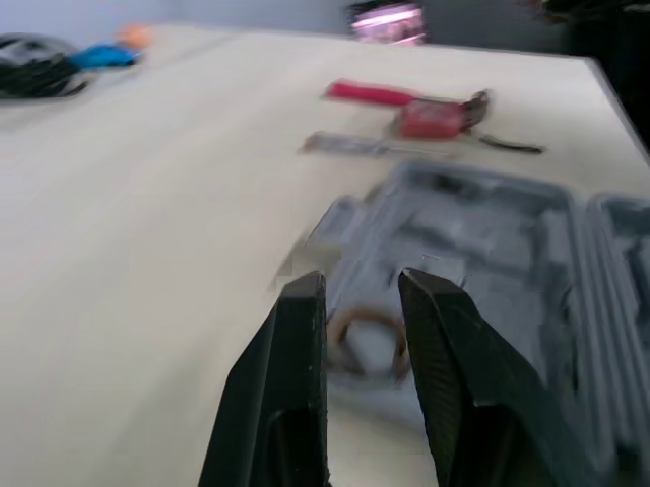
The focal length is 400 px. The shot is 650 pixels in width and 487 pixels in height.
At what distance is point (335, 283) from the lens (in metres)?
0.202

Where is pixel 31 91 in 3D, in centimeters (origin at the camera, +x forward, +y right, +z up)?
(43.0, -32.9, 17.3)

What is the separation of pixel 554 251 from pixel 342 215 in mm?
123

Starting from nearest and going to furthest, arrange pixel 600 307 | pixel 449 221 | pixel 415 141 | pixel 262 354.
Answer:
pixel 262 354
pixel 600 307
pixel 449 221
pixel 415 141

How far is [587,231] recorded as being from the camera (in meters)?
0.234

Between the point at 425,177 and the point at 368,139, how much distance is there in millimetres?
94

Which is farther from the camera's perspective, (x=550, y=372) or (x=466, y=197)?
(x=466, y=197)

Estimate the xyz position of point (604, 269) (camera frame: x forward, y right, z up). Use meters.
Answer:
(0.211, 0.148, -0.012)

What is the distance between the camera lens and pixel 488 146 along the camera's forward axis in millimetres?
357

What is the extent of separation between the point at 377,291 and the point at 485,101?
0.304m

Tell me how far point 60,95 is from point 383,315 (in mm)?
475

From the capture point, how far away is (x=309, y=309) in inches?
2.99

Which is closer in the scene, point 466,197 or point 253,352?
point 253,352

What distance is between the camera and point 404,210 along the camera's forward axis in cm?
27.0

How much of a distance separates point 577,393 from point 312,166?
0.234m

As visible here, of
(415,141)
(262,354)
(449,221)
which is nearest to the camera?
(262,354)

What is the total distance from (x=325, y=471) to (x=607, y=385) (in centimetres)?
15.2

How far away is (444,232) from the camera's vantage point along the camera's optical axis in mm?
240

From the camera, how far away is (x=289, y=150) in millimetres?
346

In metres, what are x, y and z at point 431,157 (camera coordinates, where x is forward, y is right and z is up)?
(0.338, 0.087, 0.076)

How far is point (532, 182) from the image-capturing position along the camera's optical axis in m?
0.269

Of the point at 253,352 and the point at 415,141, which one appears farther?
the point at 415,141

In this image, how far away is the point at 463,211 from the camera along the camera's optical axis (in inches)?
10.66
